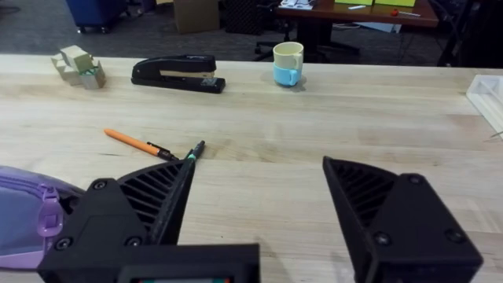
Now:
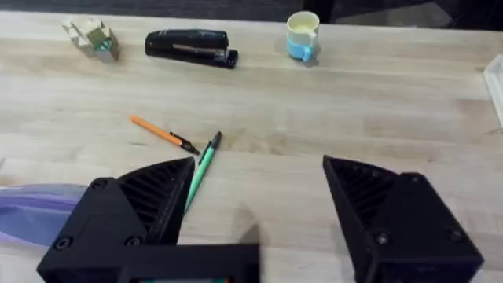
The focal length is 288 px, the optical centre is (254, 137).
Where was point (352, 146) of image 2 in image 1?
[348, 153]
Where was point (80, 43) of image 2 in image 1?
[66, 70]
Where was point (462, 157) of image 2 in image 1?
[468, 161]
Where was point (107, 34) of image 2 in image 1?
[94, 64]
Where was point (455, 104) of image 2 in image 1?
[447, 118]
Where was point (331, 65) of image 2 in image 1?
[317, 90]
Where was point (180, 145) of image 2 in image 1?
[157, 154]
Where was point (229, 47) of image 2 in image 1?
[216, 75]
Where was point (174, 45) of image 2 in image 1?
[161, 71]
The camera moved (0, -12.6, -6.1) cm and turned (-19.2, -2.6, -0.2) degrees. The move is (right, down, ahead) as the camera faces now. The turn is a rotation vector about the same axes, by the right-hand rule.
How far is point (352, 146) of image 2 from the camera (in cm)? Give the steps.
Match in image 1: (348, 153)
Lens distortion: small
Corrected for the turn = (348, 153) rotated by (19.2, 2.6, 0.2) degrees = (367, 54)
Shift in y = 54 - 146 = -92 px
Pixels from centre = 54 - 137 = -83 px
Depth = (focal length · move down - pixels from centre · move ahead) / shift = (288 · (-12.6) - (-83) · (-6.1)) / (-92) = (-3628.8 - 506.3) / (-92) = -4135.1 / (-92) = 44.9 cm
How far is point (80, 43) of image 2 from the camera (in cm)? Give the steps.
Match in image 1: (66, 70)
Lens distortion: small
Corrected for the turn = (66, 70) rotated by (19.2, 2.6, 0.2) degrees = (58, -42)
Shift in y = -42 - 43 = -85 px
Pixels from centre = -42 - 137 = -179 px
Depth = (focal length · move down - pixels from centre · move ahead) / shift = (288 · (-12.6) - (-179) · (-6.1)) / (-85) = (-3628.8 - 1091.9) / (-85) = -4720.7 / (-85) = 55.5 cm
